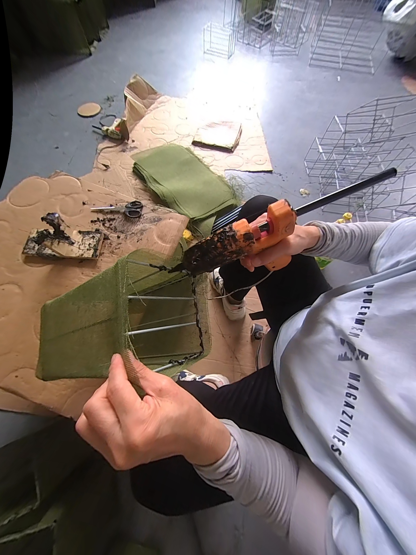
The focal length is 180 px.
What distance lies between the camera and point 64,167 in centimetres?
110.4

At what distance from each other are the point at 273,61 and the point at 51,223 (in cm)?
233.6

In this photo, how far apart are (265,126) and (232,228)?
1500mm

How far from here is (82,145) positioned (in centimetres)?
118.0

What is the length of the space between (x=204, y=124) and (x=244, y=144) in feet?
1.076

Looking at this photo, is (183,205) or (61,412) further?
(183,205)

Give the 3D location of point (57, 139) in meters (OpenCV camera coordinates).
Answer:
(-0.972, -0.891, 1.186)

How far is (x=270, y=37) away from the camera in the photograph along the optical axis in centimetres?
173.1

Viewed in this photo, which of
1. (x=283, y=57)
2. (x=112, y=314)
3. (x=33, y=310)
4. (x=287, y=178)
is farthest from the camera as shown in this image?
(x=283, y=57)

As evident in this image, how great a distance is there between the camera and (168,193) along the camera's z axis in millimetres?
962

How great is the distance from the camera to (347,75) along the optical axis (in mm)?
1574

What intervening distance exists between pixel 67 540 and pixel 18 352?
43.2 centimetres

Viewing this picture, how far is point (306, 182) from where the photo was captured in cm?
108.6

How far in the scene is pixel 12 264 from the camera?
0.498 m

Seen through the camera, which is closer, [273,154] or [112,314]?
[112,314]

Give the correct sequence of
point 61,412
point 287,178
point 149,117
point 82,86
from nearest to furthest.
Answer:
1. point 61,412
2. point 287,178
3. point 149,117
4. point 82,86

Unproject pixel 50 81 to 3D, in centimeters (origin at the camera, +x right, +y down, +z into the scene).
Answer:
(-122.2, -151.8, 143.0)

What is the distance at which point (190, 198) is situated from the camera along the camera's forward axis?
0.966 m

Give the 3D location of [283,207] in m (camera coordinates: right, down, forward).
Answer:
(0.091, -0.084, 0.221)

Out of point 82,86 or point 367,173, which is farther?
point 82,86

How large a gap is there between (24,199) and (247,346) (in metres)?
0.922

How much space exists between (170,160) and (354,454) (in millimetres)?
1317

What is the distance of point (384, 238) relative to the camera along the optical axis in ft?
1.052
